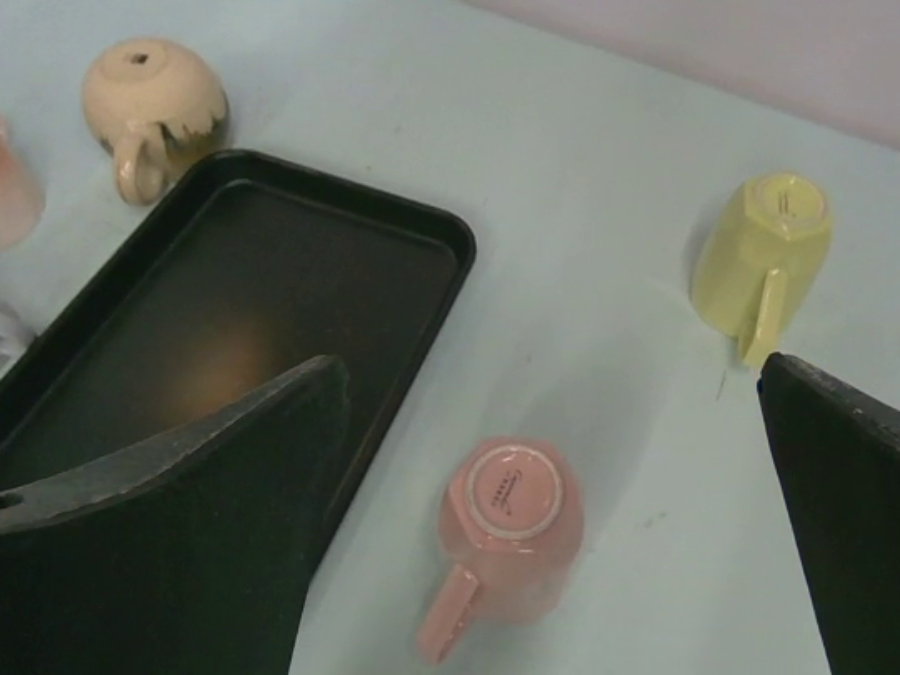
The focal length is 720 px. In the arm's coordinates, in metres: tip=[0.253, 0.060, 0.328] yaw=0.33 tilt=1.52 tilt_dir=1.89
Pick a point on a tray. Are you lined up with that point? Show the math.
Tray: pixel (282, 265)
Going straight down, the gripper lands at: (514, 646)
Gap right in the picture ≈ -0.184 m
Gap up in the picture ≈ 0.259 m
Picture right, in the arm's axes = (cos(yaw), sin(yaw)) = (cos(0.33), sin(0.33)) = (0.946, 0.324)
Picture up, in the arm's axes = (-sin(yaw), cos(yaw)) = (-0.324, 0.946)
Move = gap right × picture right + gap up × picture up = -0.184 × (0.946, 0.324) + 0.259 × (-0.324, 0.946) = (-0.258, 0.185) m
Goal = tip + move = (0.253, 0.060) + (-0.258, 0.185) = (-0.005, 0.245) m
Distance to move = √((-0.258)² + 0.185²) = 0.317 m
Lined up (within 0.02 m)? 0.317 ≥ 0.02, so no
